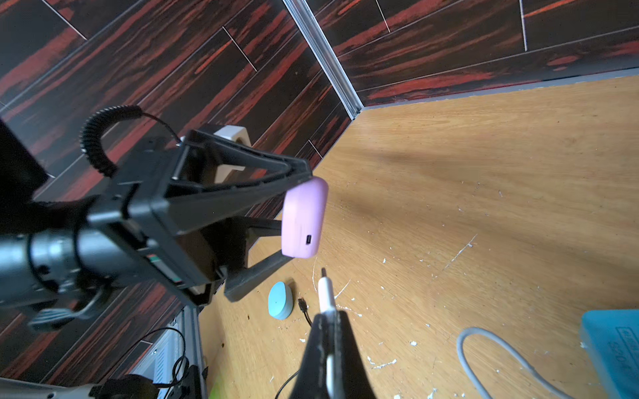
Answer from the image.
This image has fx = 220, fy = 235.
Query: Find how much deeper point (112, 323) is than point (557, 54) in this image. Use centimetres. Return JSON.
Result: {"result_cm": 19.1}
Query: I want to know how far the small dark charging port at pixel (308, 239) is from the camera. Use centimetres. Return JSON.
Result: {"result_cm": 14.0}
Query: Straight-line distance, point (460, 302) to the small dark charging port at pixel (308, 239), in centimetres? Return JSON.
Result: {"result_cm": 21.3}
